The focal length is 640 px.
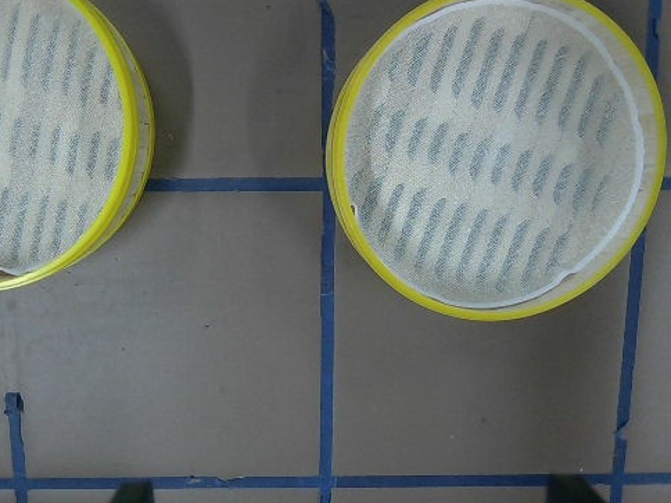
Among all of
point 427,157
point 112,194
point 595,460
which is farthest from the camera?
point 595,460

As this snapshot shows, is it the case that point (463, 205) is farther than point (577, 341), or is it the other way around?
point (577, 341)

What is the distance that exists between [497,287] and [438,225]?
0.06 meters

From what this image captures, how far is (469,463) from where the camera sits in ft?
1.72

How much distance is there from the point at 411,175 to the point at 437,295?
0.09m

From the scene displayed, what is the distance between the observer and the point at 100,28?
1.301ft

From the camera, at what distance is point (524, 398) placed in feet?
1.71

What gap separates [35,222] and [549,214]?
0.37 metres

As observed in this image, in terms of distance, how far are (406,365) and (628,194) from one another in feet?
0.66

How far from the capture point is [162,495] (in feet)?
1.68

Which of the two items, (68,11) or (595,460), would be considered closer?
(68,11)

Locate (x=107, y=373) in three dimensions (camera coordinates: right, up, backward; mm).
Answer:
(-178, -96, -495)

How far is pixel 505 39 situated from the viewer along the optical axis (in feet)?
1.49

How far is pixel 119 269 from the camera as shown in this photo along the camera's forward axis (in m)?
0.48

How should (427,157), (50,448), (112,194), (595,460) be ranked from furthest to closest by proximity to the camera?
1. (595,460)
2. (50,448)
3. (427,157)
4. (112,194)

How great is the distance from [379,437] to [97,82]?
0.34 metres

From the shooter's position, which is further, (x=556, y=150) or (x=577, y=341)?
(x=577, y=341)

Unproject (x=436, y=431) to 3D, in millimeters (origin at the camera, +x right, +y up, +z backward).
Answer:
(80, -144, -519)

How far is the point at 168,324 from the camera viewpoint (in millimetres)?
493

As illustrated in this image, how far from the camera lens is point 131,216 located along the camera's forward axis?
0.48 m

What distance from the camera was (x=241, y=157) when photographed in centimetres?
48.0

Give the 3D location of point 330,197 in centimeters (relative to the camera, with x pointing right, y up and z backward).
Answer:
(-0.4, 4.0, -48.4)

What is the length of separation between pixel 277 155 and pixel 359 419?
21.7 centimetres
